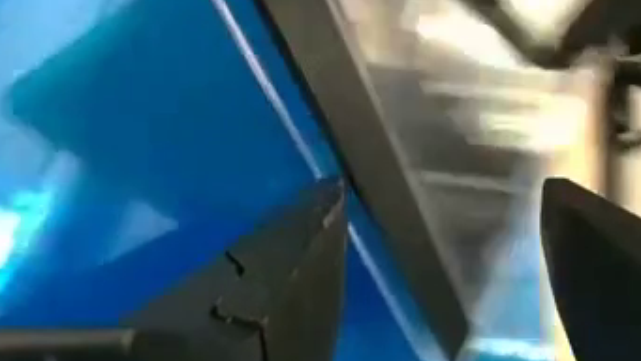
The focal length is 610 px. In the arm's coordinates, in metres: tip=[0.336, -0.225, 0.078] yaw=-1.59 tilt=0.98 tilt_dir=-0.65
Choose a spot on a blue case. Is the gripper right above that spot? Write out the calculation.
Blue case: pixel (12, 93)
Spot straight below the gripper: (263, 245)
Offset right in the image ≈ -0.063 m
Offset up in the image ≈ 0.027 m
Image right, in the arm's axes = (cos(yaw), sin(yaw)) = (cos(-1.59), sin(-1.59)) = (-0.019, -1.000)
Image up, in the arm's axes = (-sin(yaw), cos(yaw)) = (1.000, -0.019)
Move = offset right × image right + offset up × image up = -0.063 × (-0.019, -1.000) + 0.027 × (1.000, -0.019) = (0.028, 0.062) m
Target = tip + move = (0.336, -0.225) + (0.028, 0.062) = (0.364, -0.163) m
Length of the move = √(0.028² + 0.062²) = 0.068 m
Lined up (within 0.02 m)? 0.068 ≥ 0.02, so no
